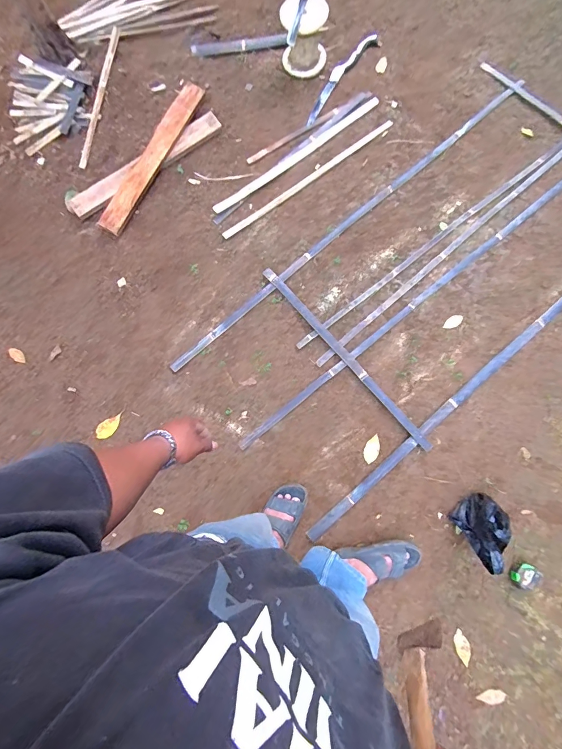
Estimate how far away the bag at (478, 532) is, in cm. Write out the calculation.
Edge pixels: (454, 507), (503, 571)
Physical span ≈ 24.8 cm
Span in the image = √((503 − 454)² + (571 − 507)²) = 81 px
Focal length ≈ 370 px
Distance = focal length × physical span / span in the image = 370 × 24.8 / 81 = 113.3 cm
